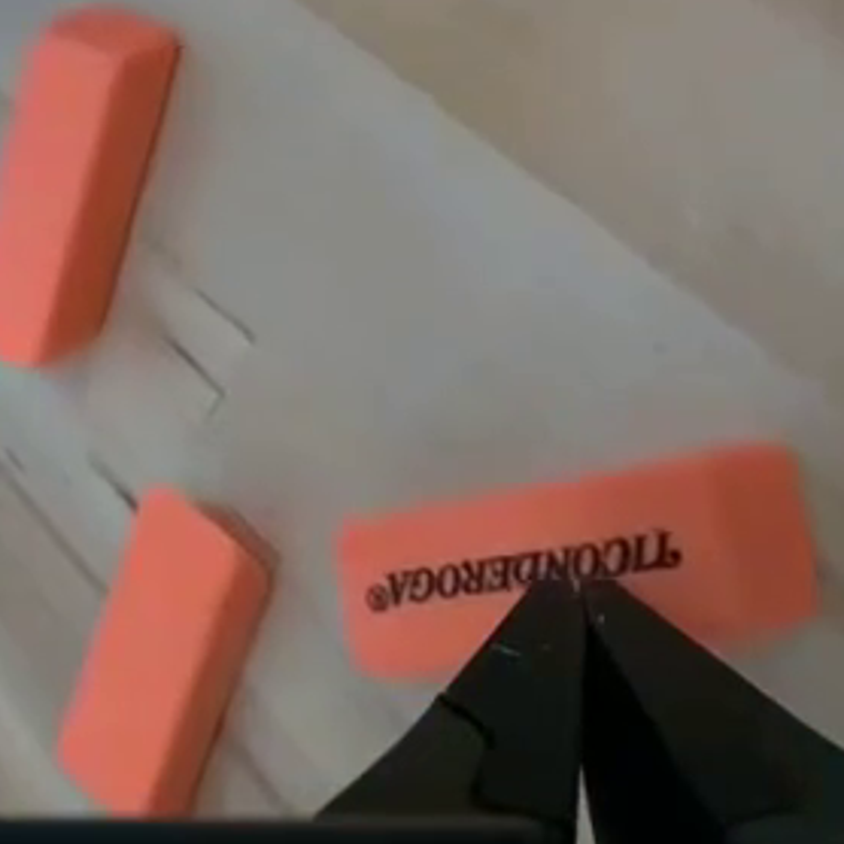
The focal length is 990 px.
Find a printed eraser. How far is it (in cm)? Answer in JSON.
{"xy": [687, 526], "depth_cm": 11.1}
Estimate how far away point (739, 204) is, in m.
0.118
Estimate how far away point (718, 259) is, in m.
0.119
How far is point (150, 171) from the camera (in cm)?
16.1
